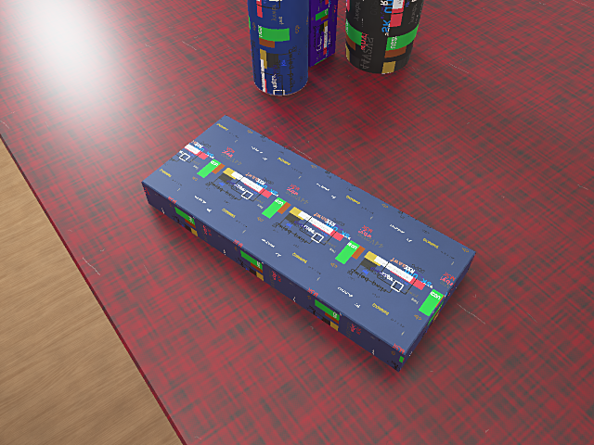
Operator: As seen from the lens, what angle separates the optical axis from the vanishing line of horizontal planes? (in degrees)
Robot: approx. 52°
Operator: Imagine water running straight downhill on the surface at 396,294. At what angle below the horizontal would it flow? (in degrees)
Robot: approx. 0°
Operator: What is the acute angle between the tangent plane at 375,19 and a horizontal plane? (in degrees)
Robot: approx. 88°
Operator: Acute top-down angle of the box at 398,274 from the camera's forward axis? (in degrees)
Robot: approx. 52°
